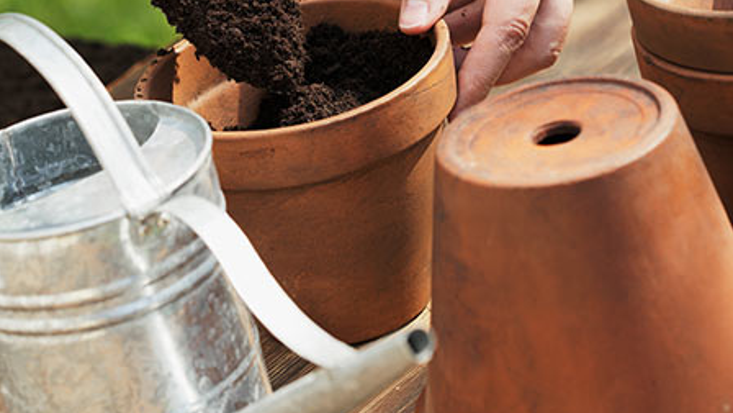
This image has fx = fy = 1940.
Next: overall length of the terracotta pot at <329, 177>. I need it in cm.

15.4 centimeters

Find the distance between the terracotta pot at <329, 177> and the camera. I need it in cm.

82.7 centimeters

